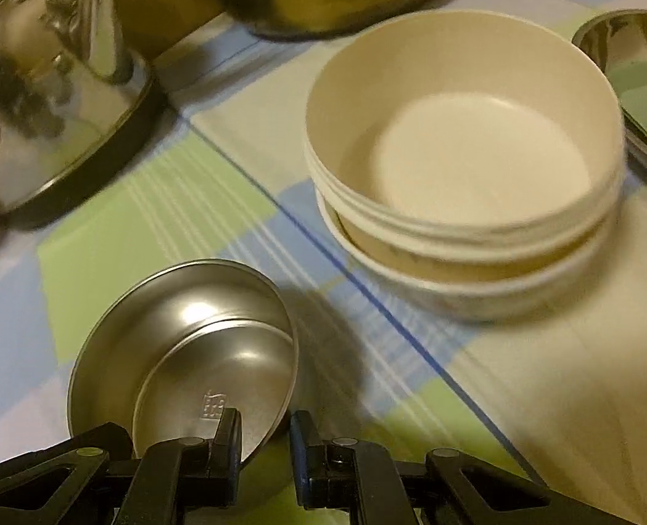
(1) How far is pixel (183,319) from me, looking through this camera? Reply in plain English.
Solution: In this image, the depth of pixel (183,319) is roughly 19.6 centimeters.
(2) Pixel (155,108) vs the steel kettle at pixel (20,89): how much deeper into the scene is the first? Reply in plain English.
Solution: With the steel kettle at pixel (20,89) set to zero depth, pixel (155,108) sits at 10.1 centimeters.
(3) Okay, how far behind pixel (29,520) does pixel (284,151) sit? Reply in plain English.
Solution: Subtracting the depth of pixel (29,520) from that of pixel (284,151) gives 26.1 centimeters.
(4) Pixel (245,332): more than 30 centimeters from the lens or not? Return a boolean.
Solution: false
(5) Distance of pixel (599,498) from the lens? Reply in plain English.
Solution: The distance between the lens and pixel (599,498) is 13.9 centimeters.
